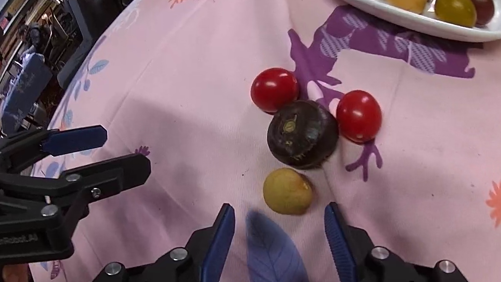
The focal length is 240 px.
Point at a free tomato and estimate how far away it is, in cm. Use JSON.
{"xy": [358, 111], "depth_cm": 12.6}
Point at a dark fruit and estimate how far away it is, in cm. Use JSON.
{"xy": [303, 132], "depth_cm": 12.9}
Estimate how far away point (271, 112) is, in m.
0.155
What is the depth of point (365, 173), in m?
0.134
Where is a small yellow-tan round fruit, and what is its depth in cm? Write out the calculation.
Location: (286, 190)
Endpoints: (263, 190), (312, 192)
Apparent size = sqrt((312 - 263)^2 + (192 - 190)^2) = 49 px
True size: about 2.7 cm
Distance from the camera = focal length * true size / apparent size = 240 * 2.7 / 49 = 13.2 cm
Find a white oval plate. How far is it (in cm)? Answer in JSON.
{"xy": [430, 23], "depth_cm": 12.4}
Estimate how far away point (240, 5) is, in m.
0.224
